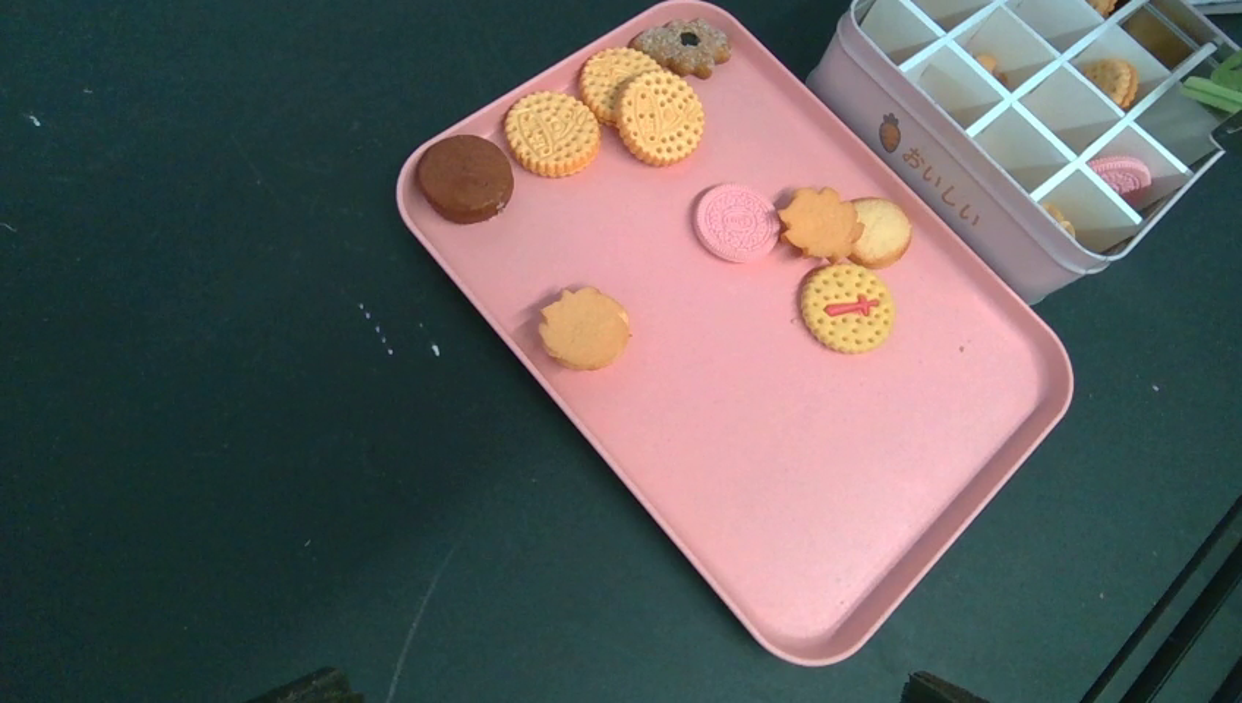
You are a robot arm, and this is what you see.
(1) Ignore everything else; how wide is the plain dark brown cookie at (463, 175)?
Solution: 43 mm
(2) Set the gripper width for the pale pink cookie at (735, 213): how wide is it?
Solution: 44 mm
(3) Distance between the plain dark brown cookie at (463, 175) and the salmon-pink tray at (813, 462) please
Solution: 215 mm
